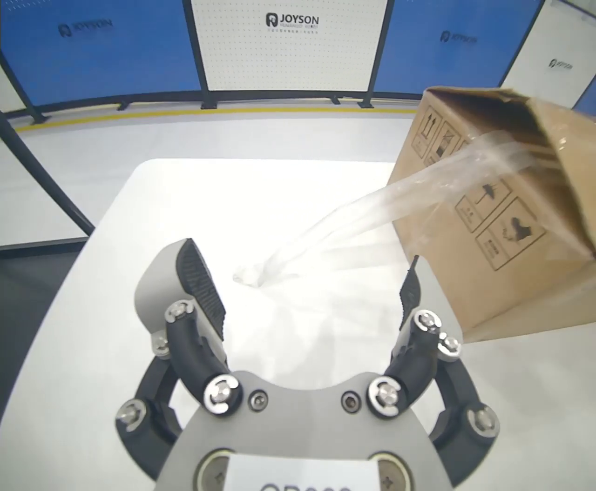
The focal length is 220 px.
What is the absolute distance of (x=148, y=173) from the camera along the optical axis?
37.3cm

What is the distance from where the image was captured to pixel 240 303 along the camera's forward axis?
0.250 m

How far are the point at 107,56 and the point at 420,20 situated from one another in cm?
243.6

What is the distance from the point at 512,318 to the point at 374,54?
246.4cm

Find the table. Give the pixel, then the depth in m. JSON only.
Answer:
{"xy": [187, 209], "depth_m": 0.330}

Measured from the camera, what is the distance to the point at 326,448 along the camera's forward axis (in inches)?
1.97

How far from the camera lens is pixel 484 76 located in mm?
2082

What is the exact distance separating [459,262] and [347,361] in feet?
0.472

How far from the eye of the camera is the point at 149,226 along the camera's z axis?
0.306 m

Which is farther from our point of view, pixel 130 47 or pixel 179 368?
pixel 130 47

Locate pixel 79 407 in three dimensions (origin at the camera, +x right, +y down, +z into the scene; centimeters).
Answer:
(-20.2, 14.5, 18.0)

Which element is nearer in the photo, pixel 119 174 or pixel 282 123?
pixel 119 174

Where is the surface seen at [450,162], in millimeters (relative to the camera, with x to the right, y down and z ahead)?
(118, -67, 175)

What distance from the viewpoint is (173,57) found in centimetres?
156.3

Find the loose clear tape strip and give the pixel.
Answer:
(354, 215)

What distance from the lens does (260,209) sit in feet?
1.111

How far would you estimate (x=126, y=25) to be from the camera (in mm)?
1335

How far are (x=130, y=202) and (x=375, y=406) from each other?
41.2cm

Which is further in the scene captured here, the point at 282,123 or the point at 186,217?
the point at 282,123
